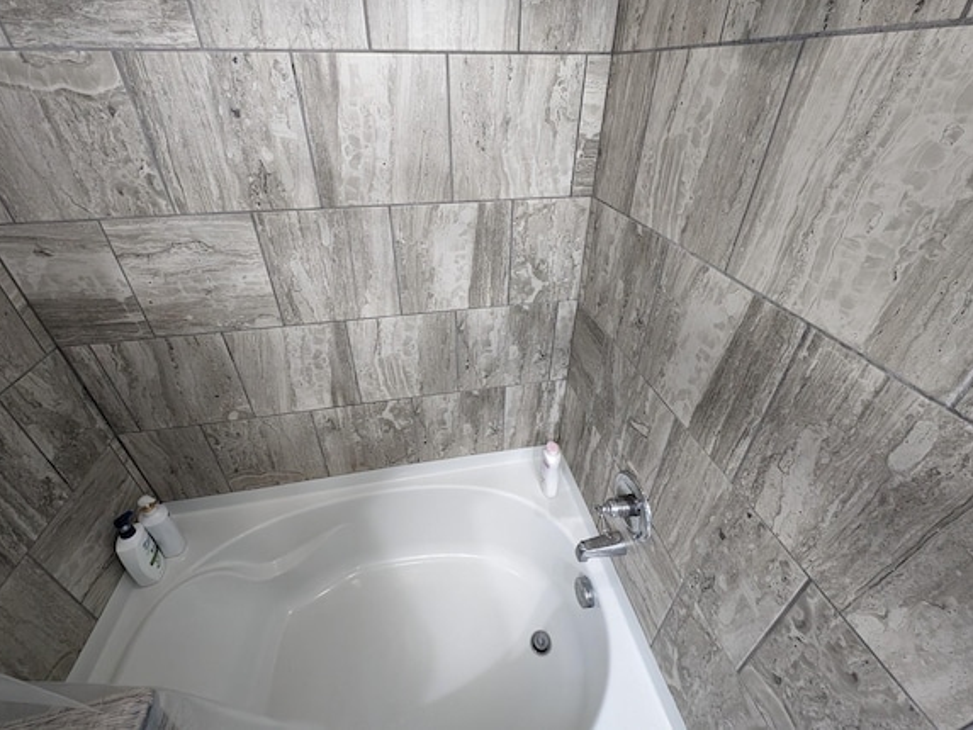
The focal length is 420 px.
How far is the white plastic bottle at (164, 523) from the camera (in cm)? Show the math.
Opposite edges: (140, 497), (182, 553)
Actual size ≈ 18.8 cm
Size in pixels = √((182 − 140)² + (553 − 497)²) = 70 px
Distance = focal length × actual size ÷ size in pixels = 420 × 18.8 ÷ 70 = 112.8 cm
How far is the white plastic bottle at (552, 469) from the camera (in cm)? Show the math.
Opposite edges: (553, 440), (547, 497)
Actual size ≈ 17.3 cm
Size in pixels = √((553 − 547)² + (497 − 440)²) = 57 px
Distance = focal length × actual size ÷ size in pixels = 420 × 17.3 ÷ 57 = 127.5 cm
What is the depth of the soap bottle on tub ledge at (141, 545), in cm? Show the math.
Opposite edges: (115, 518), (158, 582)
Actual size ≈ 19.1 cm
Size in pixels = √((158 − 115)² + (582 − 518)²) = 77 px
Distance = focal length × actual size ÷ size in pixels = 420 × 19.1 ÷ 77 = 104.2 cm
